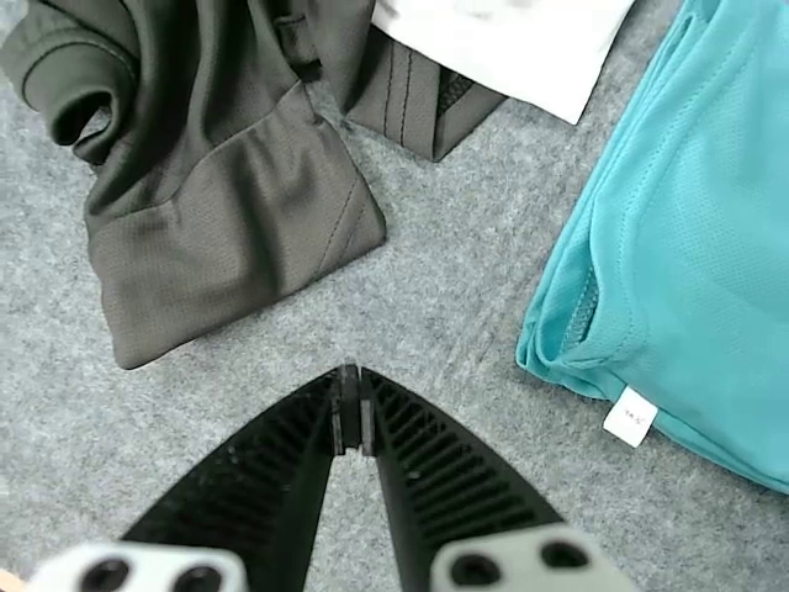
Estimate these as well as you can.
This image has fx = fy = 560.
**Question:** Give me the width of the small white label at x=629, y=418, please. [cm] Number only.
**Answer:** 1.3

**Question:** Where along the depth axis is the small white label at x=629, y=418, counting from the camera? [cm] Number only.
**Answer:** 19.0

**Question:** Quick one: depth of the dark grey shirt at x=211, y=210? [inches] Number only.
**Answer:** 7.1

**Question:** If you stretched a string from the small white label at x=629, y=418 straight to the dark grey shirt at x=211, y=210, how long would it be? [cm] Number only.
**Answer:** 15.5

